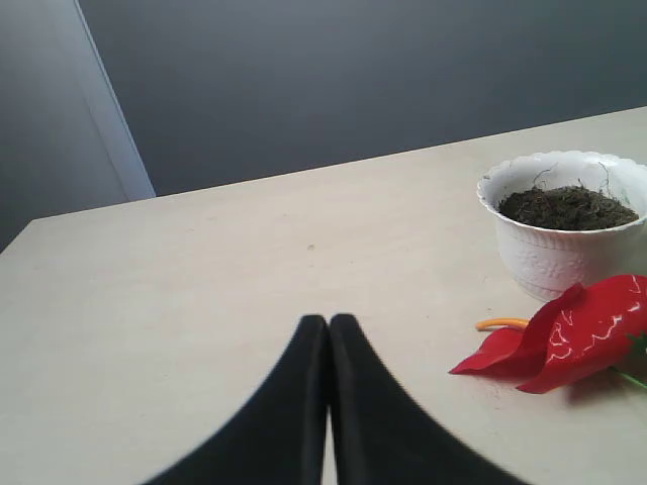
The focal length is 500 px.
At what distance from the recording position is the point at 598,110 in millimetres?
1049

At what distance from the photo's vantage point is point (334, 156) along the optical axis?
3.523 ft

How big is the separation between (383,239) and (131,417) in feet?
0.955

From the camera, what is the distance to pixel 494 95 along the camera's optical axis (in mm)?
1024

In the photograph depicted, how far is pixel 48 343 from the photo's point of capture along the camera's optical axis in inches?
18.91

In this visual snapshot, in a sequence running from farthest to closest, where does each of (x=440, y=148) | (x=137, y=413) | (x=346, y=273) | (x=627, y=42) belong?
(x=627, y=42), (x=440, y=148), (x=346, y=273), (x=137, y=413)

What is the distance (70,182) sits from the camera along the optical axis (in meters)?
1.042

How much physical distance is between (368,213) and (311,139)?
0.490m

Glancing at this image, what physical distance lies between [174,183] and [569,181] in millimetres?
824

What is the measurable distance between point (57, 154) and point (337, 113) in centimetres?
57.2

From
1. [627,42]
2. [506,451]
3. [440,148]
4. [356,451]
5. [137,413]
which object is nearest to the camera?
[356,451]

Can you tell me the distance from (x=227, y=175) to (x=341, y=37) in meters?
0.369

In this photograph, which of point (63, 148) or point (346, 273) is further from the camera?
point (63, 148)

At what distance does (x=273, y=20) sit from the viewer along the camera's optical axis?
3.013ft

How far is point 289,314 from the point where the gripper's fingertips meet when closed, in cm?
33.8

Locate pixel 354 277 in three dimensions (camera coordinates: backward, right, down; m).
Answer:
(-0.484, 0.032, 0.056)

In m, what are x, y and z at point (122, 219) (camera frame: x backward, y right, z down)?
(-0.689, -0.274, 0.000)

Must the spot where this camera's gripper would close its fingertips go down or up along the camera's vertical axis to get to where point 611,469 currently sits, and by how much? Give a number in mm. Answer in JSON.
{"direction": "down", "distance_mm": 109}

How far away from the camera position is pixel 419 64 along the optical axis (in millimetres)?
978

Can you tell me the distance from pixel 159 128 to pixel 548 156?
30.78 inches

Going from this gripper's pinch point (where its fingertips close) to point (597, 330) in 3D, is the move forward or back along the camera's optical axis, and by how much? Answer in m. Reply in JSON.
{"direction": "forward", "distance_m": 0.182}

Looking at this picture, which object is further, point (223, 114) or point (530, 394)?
point (223, 114)

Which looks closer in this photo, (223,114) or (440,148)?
(440,148)

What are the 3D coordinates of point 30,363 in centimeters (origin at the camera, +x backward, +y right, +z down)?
(-45.9, -26.5, 13.1)

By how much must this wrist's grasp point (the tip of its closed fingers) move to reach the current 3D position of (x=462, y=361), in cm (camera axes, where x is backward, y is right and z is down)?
(-24.2, 10.0, 7.0)

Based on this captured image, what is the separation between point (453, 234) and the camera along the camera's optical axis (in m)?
0.523

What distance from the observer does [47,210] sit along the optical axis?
1.073 m
